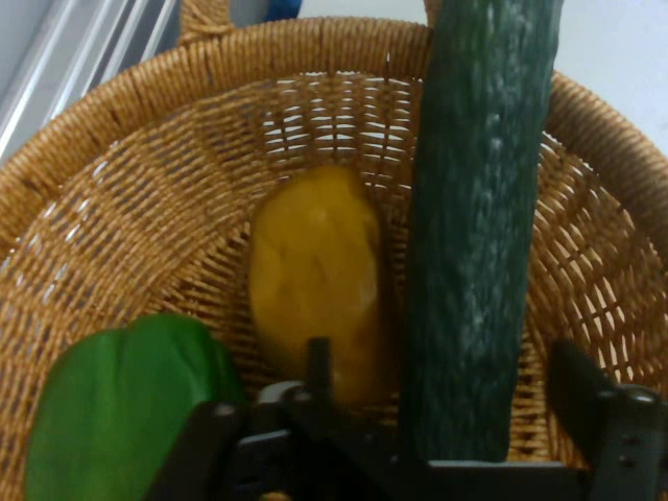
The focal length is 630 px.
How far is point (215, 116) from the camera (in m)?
0.258
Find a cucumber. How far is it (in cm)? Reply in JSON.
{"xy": [476, 239], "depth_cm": 17.9}
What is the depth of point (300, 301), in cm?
21.8
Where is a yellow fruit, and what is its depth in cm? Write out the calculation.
Pixel: (314, 276)
Endpoints: (249, 297), (385, 281)
Size in the image = sqrt((385 - 249)^2 + (297 - 281)^2) = 137 px
Real size ≈ 4.9 cm
Distance from the camera = focal length * real size / size in the image = 630 * 4.9 / 137 = 22.5 cm
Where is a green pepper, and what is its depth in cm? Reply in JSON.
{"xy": [125, 407], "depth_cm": 19.6}
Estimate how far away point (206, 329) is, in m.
0.223
